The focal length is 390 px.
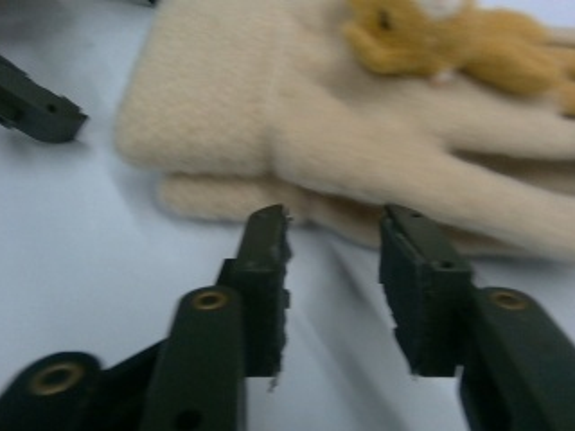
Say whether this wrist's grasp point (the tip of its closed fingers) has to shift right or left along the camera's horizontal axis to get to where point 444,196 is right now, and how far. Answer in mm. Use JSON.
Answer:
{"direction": "right", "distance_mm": 29}

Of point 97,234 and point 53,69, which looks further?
point 53,69

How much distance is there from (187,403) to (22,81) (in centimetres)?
13.8

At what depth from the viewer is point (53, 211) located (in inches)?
5.72

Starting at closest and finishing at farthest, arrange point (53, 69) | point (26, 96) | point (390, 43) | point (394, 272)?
point (394, 272)
point (390, 43)
point (26, 96)
point (53, 69)

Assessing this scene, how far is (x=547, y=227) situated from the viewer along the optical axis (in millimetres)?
102

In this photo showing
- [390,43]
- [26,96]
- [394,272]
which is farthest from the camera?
[26,96]

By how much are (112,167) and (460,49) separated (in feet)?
0.424

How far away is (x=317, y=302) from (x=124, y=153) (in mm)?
76

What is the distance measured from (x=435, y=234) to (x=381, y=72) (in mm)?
57

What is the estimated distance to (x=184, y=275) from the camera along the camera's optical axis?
13.2 centimetres

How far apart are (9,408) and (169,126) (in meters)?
0.084

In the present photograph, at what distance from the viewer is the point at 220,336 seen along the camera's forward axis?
0.198ft

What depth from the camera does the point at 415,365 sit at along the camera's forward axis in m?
0.074

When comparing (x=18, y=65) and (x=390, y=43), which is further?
(x=18, y=65)

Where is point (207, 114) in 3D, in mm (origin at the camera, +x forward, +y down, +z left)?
(117, -30, 24)

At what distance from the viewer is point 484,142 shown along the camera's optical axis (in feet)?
0.365

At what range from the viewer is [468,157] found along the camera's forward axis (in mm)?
118

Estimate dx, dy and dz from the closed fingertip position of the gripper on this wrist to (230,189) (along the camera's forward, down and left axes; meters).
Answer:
(0.017, -0.015, 0.031)

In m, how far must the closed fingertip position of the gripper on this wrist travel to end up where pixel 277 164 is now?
0.027

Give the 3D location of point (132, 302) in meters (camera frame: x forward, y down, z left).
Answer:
(0.128, 0.028, 0.050)

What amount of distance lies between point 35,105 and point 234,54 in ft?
0.239

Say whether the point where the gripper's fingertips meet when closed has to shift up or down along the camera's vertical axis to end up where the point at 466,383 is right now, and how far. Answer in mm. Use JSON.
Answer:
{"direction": "down", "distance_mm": 23}

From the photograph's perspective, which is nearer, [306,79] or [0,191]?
[306,79]

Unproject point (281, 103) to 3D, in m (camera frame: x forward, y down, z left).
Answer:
(0.115, -0.033, 0.002)

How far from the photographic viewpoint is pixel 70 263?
0.444 feet

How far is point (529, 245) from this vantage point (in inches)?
4.15
